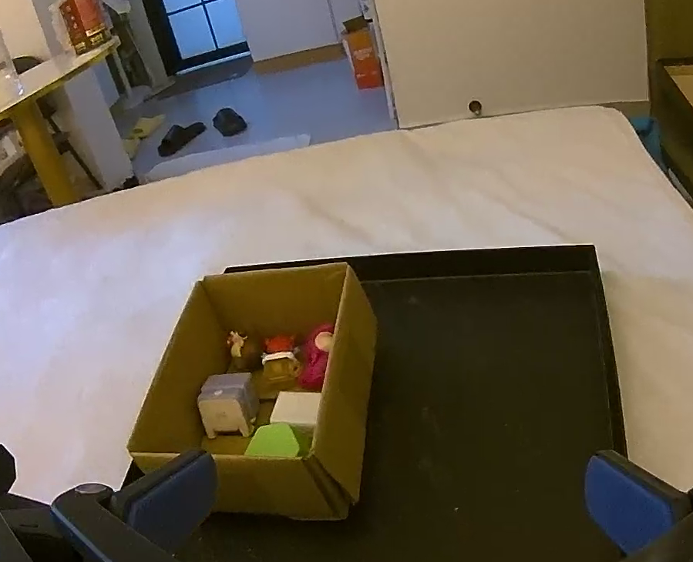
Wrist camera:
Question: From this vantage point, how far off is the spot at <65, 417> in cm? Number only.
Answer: 57.6

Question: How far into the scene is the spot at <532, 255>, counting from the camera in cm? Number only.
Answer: 55.0

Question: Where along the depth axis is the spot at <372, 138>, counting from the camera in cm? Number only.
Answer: 92.3

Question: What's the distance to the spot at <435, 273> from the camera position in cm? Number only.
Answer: 59.0

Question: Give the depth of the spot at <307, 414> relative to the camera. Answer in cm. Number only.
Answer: 46.7

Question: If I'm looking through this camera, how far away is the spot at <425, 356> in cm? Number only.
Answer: 52.0

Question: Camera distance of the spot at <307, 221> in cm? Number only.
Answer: 76.2

